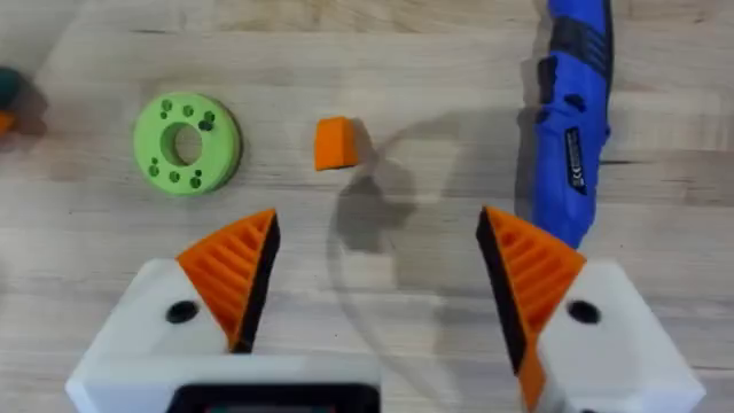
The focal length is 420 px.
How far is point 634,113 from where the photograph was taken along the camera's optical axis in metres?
0.346

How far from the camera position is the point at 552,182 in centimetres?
31.8

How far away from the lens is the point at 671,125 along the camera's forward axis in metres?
0.344

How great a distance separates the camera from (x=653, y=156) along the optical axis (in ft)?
1.140

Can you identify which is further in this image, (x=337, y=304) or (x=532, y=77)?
(x=337, y=304)

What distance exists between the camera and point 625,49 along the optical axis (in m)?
0.342

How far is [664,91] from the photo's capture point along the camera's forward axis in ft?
1.123

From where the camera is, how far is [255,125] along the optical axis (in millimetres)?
372

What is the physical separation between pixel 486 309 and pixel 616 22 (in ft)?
0.859

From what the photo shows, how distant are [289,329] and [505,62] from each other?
0.303m

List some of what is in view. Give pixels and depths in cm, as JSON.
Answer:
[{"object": "blue screwdriver", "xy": [575, 115], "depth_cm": 31.1}]

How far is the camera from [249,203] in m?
0.379

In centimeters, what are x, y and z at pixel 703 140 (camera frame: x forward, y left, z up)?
(34.3, -27.2, 4.9)

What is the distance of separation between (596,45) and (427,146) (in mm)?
146

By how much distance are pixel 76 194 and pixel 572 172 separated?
0.434 meters

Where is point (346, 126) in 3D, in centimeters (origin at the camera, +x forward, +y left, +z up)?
(31.6, 1.9, 5.6)
